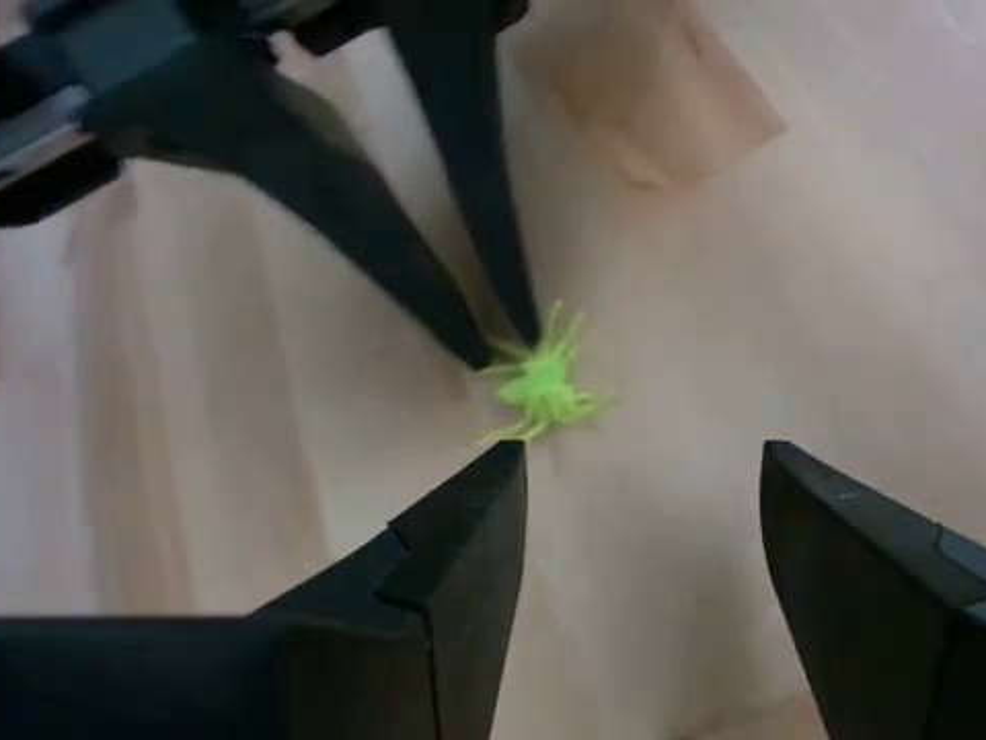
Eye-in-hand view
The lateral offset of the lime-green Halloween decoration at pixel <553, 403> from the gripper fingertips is 1.9 cm to the left.
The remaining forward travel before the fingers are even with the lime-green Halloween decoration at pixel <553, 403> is 3.2 cm.
